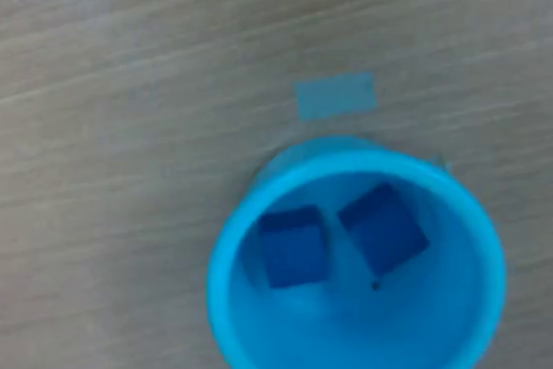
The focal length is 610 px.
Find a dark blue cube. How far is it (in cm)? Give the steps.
Pixel: (292, 235)
Endpoints: (287, 211), (300, 284)
Span in the image = √((300 − 287)² + (284 − 211)²) = 74 px
True span ≈ 3.2 cm
Distance = focal length × true span ÷ span in the image = 610 × 3.2 ÷ 74 = 26.4 cm
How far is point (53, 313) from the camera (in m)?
0.287
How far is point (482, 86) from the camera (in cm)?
26.0
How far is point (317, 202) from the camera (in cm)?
26.7
